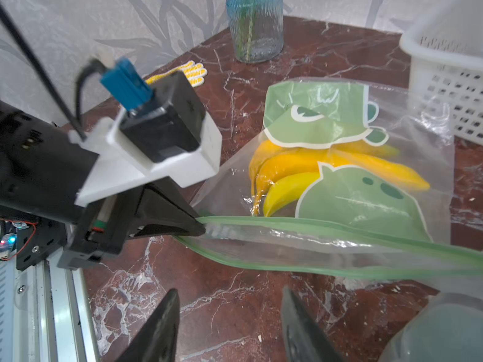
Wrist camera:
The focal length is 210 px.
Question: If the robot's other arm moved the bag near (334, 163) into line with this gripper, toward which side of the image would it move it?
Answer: left

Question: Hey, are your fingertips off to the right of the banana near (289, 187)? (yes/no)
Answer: no

